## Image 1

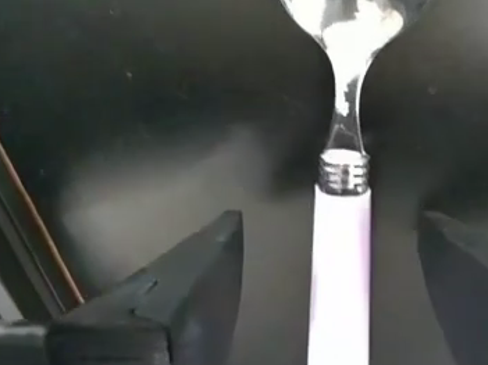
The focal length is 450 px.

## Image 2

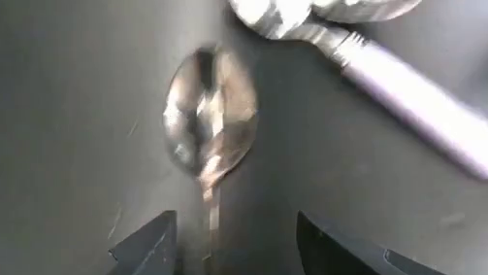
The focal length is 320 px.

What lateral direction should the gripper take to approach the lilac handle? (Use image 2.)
right
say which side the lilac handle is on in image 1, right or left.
right
